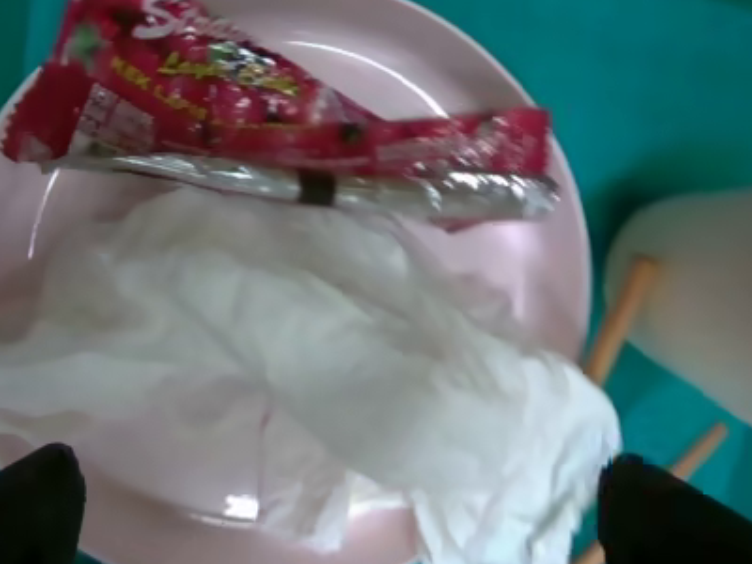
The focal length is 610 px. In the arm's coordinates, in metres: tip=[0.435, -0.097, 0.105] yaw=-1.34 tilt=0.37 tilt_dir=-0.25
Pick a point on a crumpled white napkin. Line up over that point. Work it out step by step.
Crumpled white napkin: at (303, 365)
Where the gripper would land: (300, 373)
Offset right in the picture ≈ 0.001 m
Offset up in the picture ≈ 0.002 m
Picture right, in the arm's axes = (cos(yaw), sin(yaw)) = (cos(-1.34), sin(-1.34)) = (0.229, -0.973)
Picture up, in the arm's axes = (-sin(yaw), cos(yaw)) = (0.973, 0.229)
Move = offset right × picture right + offset up × picture up = 0.001 × (0.229, -0.973) + 0.002 × (0.973, 0.229) = (0.002, -0.001) m
Goal = tip + move = (0.435, -0.097) + (0.002, -0.001) = (0.437, -0.098) m
Distance to move = √(0.002² + (-0.001)²) = 0.002 m
Already lined up (within 0.02 m)? 0.002 < 0.02, so yes
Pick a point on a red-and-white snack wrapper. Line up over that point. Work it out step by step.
Red-and-white snack wrapper: at (267, 111)
Where the gripper would land: (300, 373)
Offset right in the picture ≈ -0.006 m
Offset up in the picture ≈ 0.064 m
Picture right, in the arm's axes = (cos(yaw), sin(yaw)) = (cos(-1.34), sin(-1.34)) = (0.229, -0.973)
Picture up, in the arm's axes = (-sin(yaw), cos(yaw)) = (0.973, 0.229)
Move = offset right × picture right + offset up × picture up = -0.006 × (0.229, -0.973) + 0.064 × (0.973, 0.229) = (0.061, 0.020) m
Goal = tip + move = (0.435, -0.097) + (0.061, 0.020) = (0.496, -0.077) m
Distance to move = √(0.061² + 0.020²) = 0.064 m
Already lined up (within 0.02 m)? 0.064 ≥ 0.02, so no
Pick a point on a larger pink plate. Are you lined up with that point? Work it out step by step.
Larger pink plate: at (508, 266)
Where the gripper would land: (300, 373)
Offset right in the picture ≈ 0.076 m
Offset up in the picture ≈ 0.019 m
Picture right, in the arm's axes = (cos(yaw), sin(yaw)) = (cos(-1.34), sin(-1.34)) = (0.229, -0.973)
Picture up, in the arm's axes = (-sin(yaw), cos(yaw)) = (0.973, 0.229)
Move = offset right × picture right + offset up × picture up = 0.076 × (0.229, -0.973) + 0.019 × (0.973, 0.229) = (0.036, -0.070) m
Goal = tip + move = (0.435, -0.097) + (0.036, -0.070) = (0.471, -0.167) m
Distance to move = √(0.036² + (-0.070)²) = 0.079 m
Lined up (within 0.02 m)? 0.079 ≥ 0.02, so no
